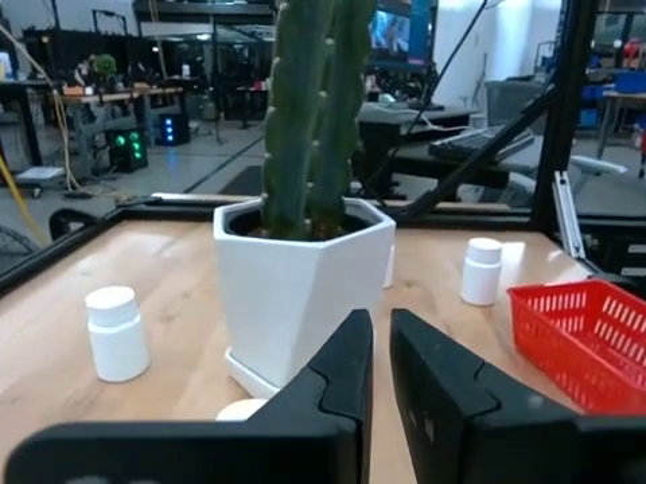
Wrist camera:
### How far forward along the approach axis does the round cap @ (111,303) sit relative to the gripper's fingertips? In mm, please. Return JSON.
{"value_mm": 209}

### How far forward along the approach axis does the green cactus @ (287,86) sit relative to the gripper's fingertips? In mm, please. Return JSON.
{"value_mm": 203}

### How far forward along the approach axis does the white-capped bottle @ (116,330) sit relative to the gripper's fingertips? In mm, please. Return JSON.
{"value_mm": 203}

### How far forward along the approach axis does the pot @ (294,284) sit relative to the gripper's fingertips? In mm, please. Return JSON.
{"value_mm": 164}

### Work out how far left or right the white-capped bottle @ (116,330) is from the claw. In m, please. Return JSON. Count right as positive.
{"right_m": -0.186}

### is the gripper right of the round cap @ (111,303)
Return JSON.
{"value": true}

